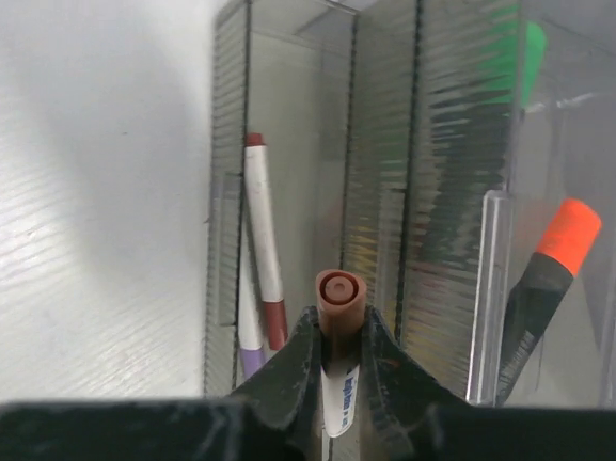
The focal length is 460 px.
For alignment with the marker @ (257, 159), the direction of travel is left.
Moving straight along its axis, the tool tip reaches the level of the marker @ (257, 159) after 11.9cm.
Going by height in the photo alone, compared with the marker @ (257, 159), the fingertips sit lower.
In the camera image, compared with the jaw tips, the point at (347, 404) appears lower.
